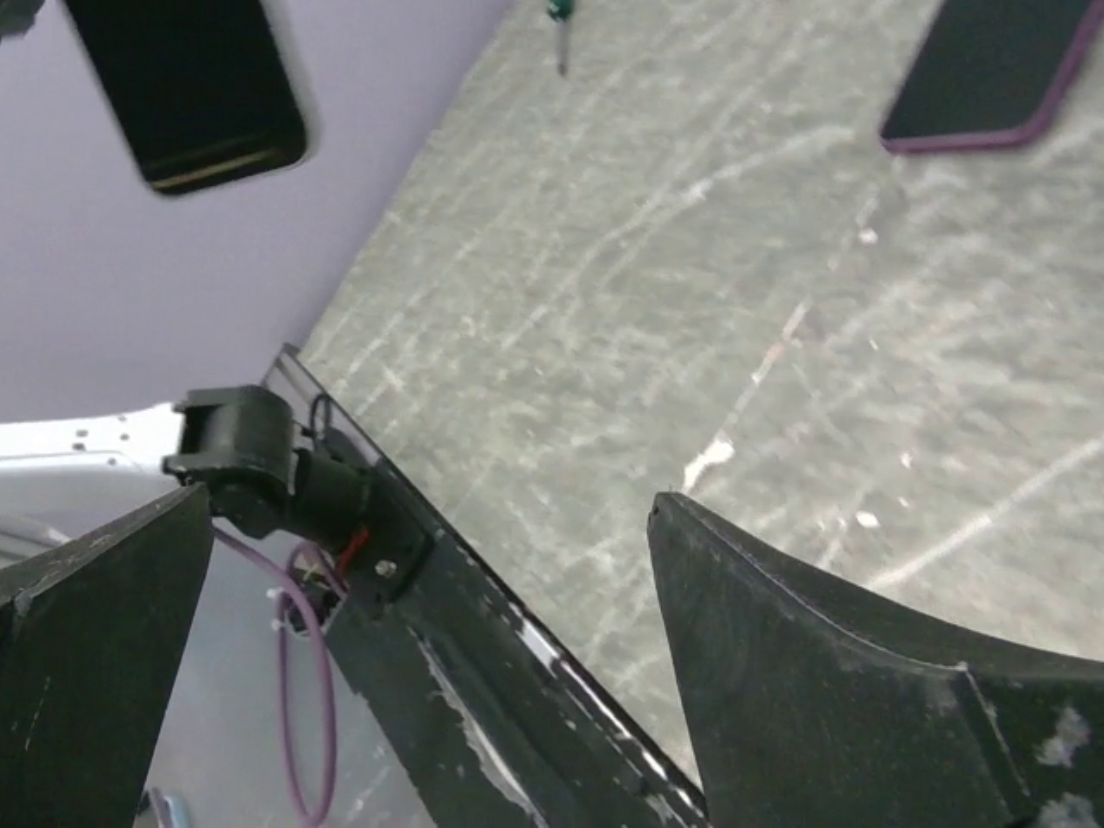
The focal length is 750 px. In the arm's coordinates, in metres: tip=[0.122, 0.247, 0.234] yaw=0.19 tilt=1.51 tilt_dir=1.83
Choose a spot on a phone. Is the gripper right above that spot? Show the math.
Phone: pixel (200, 87)
Where the gripper would land: (886, 703)
Gap right in the picture ≈ -0.045 m
Gap up in the picture ≈ 0.137 m
Picture right, in the arm's axes = (cos(yaw), sin(yaw)) = (cos(0.19), sin(0.19)) = (0.982, 0.189)
Picture up, in the arm's axes = (-sin(yaw), cos(yaw)) = (-0.189, 0.982)
Move = gap right × picture right + gap up × picture up = -0.045 × (0.982, 0.189) + 0.137 × (-0.189, 0.982) = (-0.070, 0.126) m
Target = tip + move = (0.122, 0.247) + (-0.070, 0.126) = (0.052, 0.373) m
Length of the move = √((-0.070)² + 0.126²) = 0.144 m
Lined up (within 0.02 m)? 0.144 ≥ 0.02, so no
